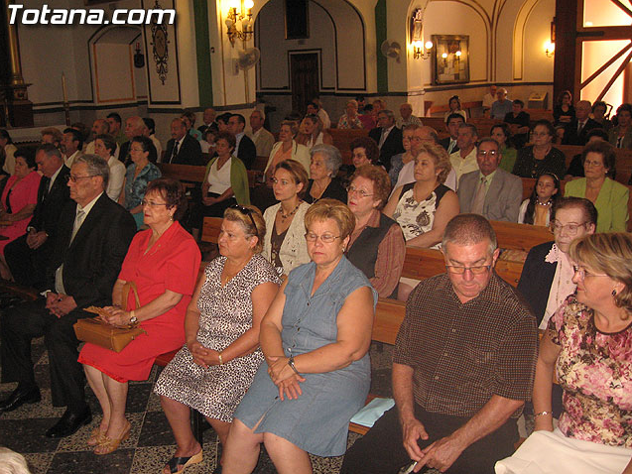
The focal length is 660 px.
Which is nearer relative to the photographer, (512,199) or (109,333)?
(109,333)

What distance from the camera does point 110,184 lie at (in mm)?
6061

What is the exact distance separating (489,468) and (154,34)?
11176 mm

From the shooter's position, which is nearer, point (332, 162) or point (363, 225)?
point (363, 225)

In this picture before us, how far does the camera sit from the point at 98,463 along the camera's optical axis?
3.30 m

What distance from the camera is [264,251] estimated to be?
160 inches

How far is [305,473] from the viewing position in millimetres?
2662

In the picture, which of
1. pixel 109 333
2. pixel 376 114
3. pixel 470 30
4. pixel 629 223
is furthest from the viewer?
pixel 470 30

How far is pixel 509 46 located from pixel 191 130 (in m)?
13.9

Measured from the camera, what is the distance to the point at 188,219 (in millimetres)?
7081

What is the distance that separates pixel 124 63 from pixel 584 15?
11100 millimetres

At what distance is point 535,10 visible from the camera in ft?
67.5

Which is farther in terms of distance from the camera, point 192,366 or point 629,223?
point 629,223

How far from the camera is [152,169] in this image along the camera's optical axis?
19.9 feet

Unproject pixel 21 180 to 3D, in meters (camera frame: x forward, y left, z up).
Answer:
(5.69, 2.54, 0.48)

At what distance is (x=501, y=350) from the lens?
246 cm

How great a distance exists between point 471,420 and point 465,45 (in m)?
18.4

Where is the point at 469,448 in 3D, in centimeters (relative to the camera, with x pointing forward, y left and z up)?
(247, -58, -79)

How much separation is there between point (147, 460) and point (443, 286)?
177 cm

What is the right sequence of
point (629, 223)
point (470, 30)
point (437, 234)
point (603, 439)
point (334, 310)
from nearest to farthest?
point (603, 439) < point (334, 310) < point (437, 234) < point (629, 223) < point (470, 30)

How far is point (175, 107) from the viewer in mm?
11881

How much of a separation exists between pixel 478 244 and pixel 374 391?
1.69 meters

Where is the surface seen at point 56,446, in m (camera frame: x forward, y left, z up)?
(3.48, 1.37, -1.11)
